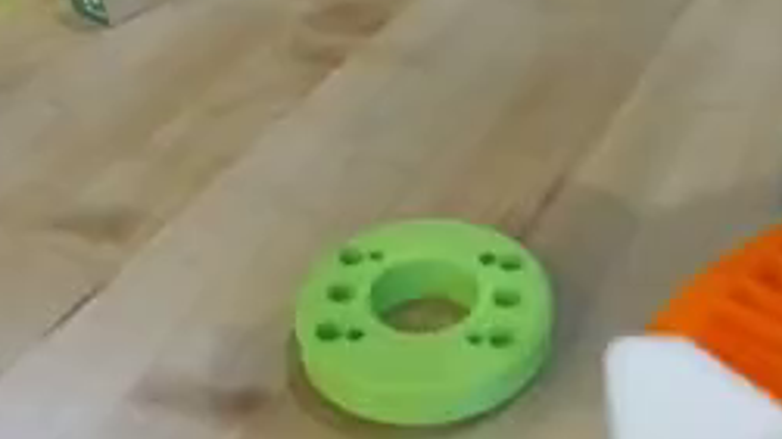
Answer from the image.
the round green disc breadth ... 8cm.
